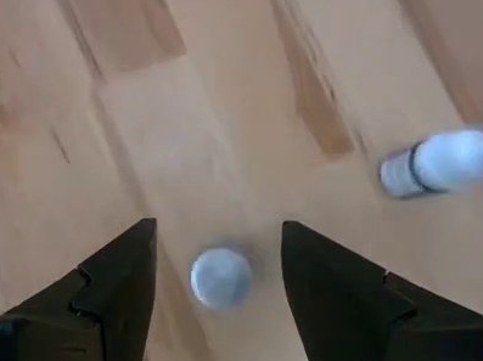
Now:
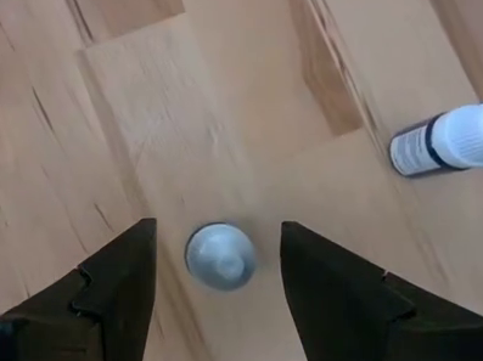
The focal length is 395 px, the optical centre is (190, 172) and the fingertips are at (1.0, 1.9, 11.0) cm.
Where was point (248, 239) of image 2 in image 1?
[244, 259]
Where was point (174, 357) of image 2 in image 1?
out of view
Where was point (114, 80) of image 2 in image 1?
[124, 116]
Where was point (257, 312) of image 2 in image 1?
[256, 325]
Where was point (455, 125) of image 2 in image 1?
[433, 153]
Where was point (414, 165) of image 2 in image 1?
[401, 188]
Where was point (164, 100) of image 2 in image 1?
[170, 131]
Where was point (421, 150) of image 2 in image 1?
[406, 175]
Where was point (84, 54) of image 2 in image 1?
[96, 93]
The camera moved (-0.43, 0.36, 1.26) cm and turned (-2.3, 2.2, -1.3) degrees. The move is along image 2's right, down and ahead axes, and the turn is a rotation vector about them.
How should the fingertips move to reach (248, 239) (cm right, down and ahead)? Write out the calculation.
In image 1: (244, 259)
Lens distortion: small
Corrected for the turn = (244, 259) rotated by (2.3, -2.2, 1.3) degrees = (226, 243)
Parallax in x = 226 - 248 = -22 px
Pixels from centre = 226 - 190 = 36 px
Depth = (focal length * move right - pixels from centre * move ahead) / parallax = (395 * (-0.43) - 36 * 1.26) / (-22) = (-169.85 - 45.36) / (-22) = -215.21 / (-22) = 9.8 cm
Right of the camera = (x - centre x) * depth / focal length = (248 - 190) * 9.8 / 395 = 1.4 cm
Down from the camera = (y - centre y) * depth / focal length = (239 - 172) * 9.8 / 395 = 1.7 cm
From the fingertips = (right, down, depth) - fingertips = (1.4, 1.7, 9.8) - (1.0, 1.9, 11.0) = (0.4, -0.2, -1.2) cm
Between the fingers? yes
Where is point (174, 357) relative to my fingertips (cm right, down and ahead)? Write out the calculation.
In image 1: out of view, so can't triangulate
Estimated depth ≈ 13.0 cm
Right of the camera = (x - centre x) * depth / focal length = (174 - 190) * 13.0 / 395 = -0.5 cm
Down from the camera = (y - centre y) * depth / focal length = (357 - 172) * 13.0 / 395 = 6.1 cm
From the fingertips = (right, down, depth) - fingertips = (-0.5, 6.1, 13.0) - (1.0, 1.9, 11.0) = (-1.5, 4.2, 2.0) cm
Between the fingers? no
